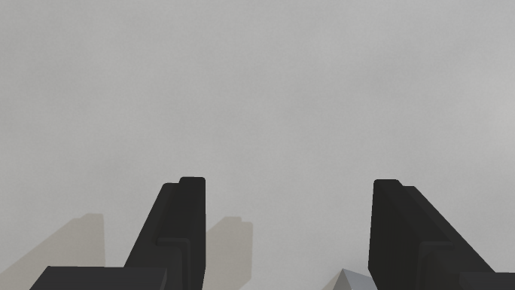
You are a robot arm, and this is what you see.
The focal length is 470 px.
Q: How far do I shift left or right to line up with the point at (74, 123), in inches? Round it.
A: left 3 inches
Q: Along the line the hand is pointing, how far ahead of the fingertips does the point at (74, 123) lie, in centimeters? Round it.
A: 5 centimeters
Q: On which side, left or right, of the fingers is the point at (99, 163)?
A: left
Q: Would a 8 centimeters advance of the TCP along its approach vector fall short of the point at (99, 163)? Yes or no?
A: no
